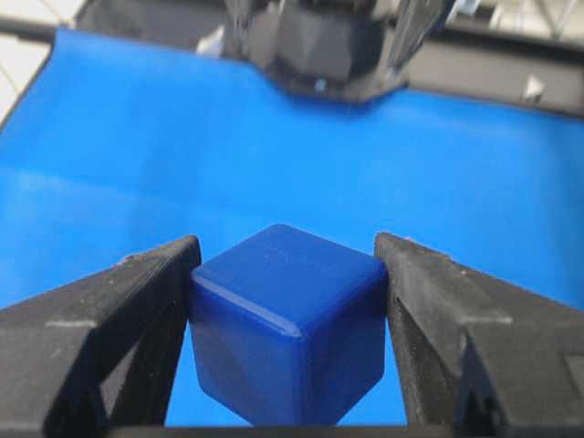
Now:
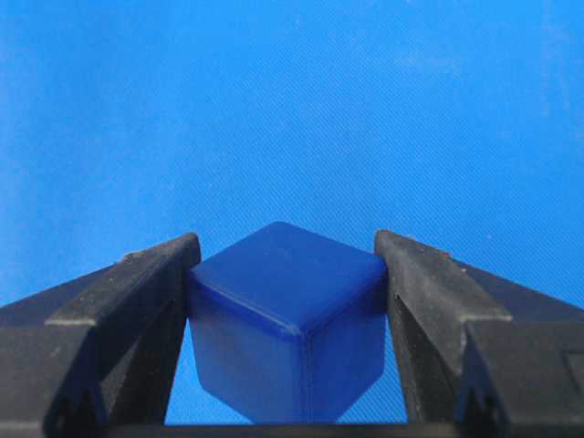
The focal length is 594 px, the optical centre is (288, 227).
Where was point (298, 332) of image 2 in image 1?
moved
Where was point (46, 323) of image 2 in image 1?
on the gripper
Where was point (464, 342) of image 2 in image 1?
on the gripper
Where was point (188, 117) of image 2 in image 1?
hidden
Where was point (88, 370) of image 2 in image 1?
on the gripper
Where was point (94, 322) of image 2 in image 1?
on the gripper
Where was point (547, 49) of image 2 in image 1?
hidden
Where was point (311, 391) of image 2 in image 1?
moved
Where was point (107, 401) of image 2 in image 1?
on the gripper
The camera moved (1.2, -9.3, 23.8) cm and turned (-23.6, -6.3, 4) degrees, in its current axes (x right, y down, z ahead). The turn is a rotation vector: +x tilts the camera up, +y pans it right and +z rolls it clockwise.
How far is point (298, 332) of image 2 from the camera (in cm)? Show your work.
Same point in image 1: it moved, so can't triangulate
Depth ≈ 11.9 cm
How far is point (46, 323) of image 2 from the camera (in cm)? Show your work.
Same point in image 1: it moves with the camera, so can't triangulate
Depth ≈ 9.0 cm
